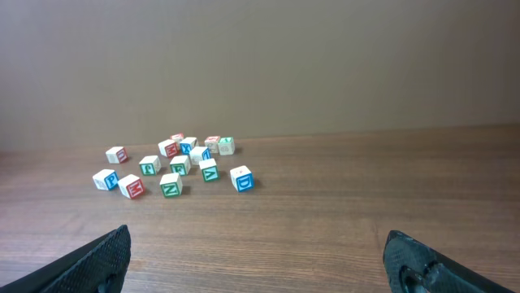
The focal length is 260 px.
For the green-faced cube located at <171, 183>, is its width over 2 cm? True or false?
True

